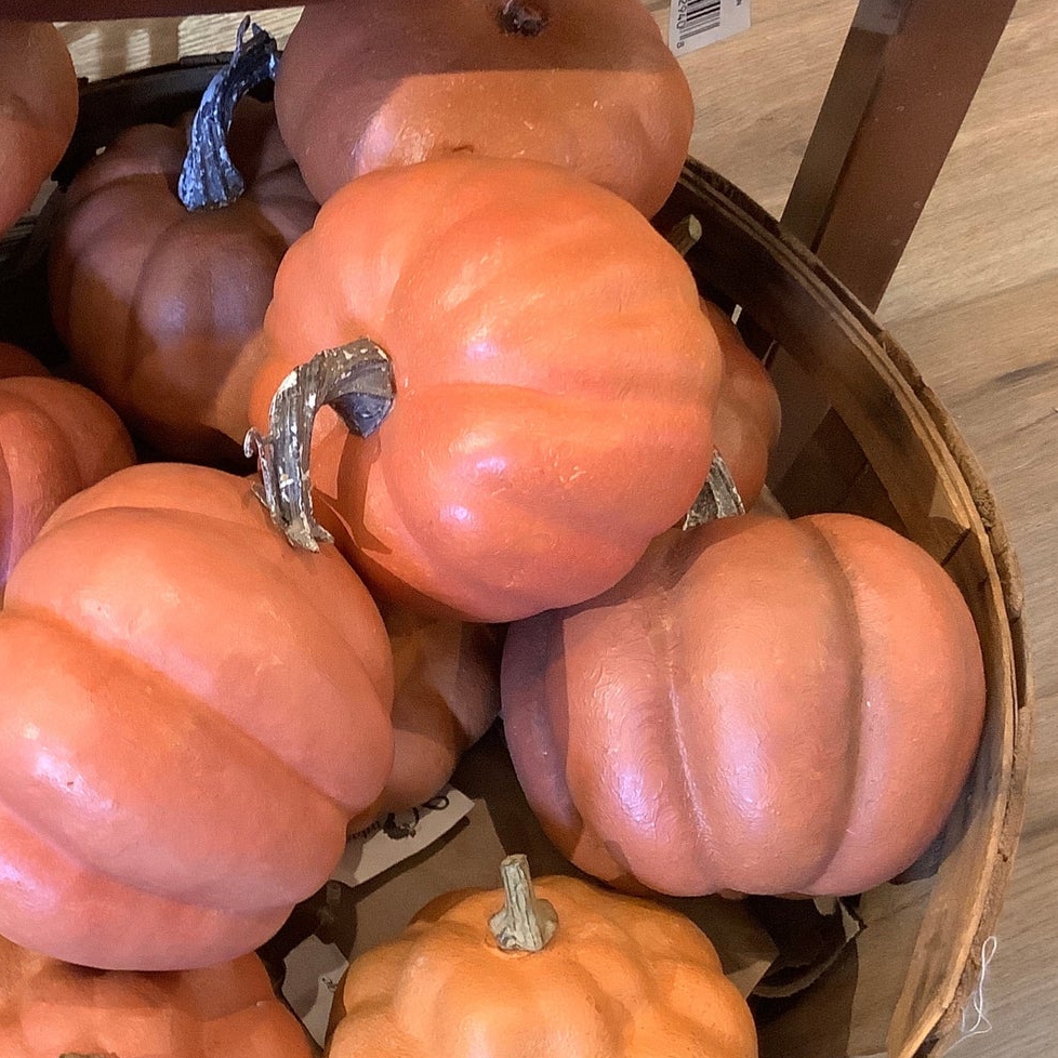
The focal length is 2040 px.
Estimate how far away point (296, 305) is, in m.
0.637
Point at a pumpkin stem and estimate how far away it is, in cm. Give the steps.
Position in the image: (294, 430)
Opposite edges: (272, 518), (366, 338)
Size in pixels = sqrt((366 - 272)^2 + (518 - 338)^2) = 203 px
Real size: about 5.9 cm
Distance = focal length * real size / size in pixels = 2040 * 5.9 / 203 = 59.3 cm
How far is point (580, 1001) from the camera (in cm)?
62.9
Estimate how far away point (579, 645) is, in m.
0.660
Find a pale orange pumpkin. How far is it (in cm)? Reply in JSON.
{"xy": [144, 725], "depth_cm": 55.1}
